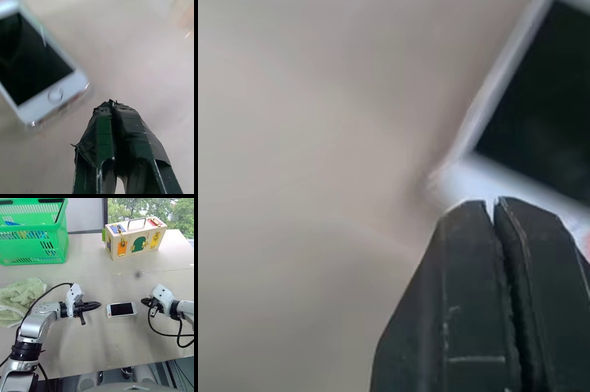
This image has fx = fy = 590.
### From the camera, how far is the point at 587,281?
Close to 6.7 centimetres.

### From the camera, how far is the point at 557,21?
Close to 21.2 centimetres.

### From the camera, how far is the point at 463,89?
Close to 18.4 centimetres.

